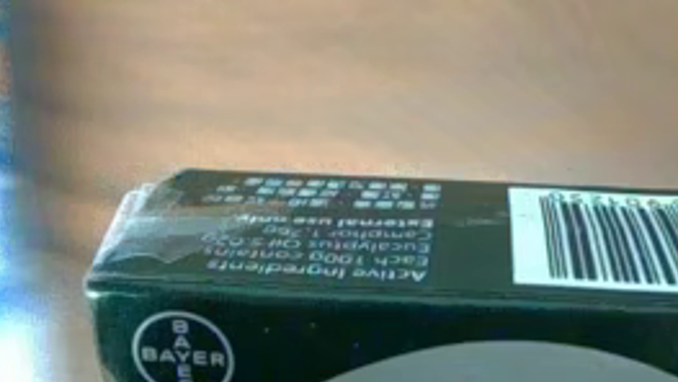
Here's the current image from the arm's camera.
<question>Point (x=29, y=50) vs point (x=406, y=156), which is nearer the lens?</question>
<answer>point (x=406, y=156)</answer>
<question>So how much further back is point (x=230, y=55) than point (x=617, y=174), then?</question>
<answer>4.5 centimetres</answer>
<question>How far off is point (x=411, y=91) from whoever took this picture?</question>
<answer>23.1 centimetres</answer>
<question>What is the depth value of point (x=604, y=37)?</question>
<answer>20.7 centimetres</answer>
